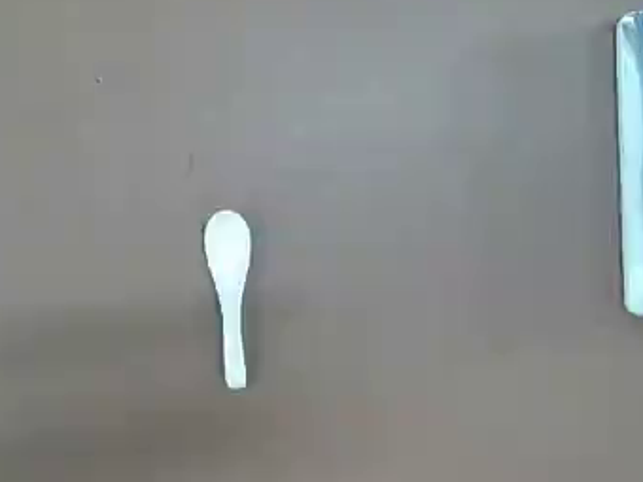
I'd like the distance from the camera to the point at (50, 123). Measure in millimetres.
around 580 mm

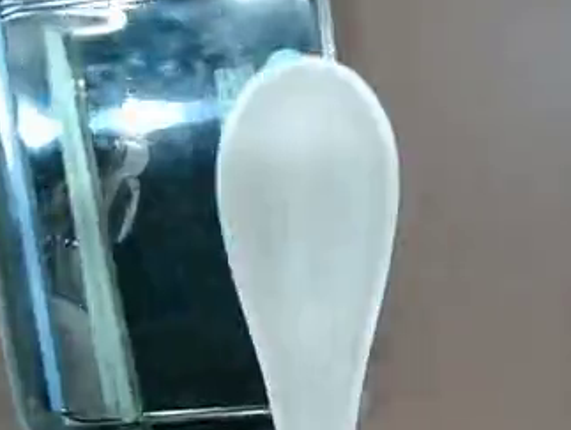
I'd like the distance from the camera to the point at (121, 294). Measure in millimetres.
around 416 mm

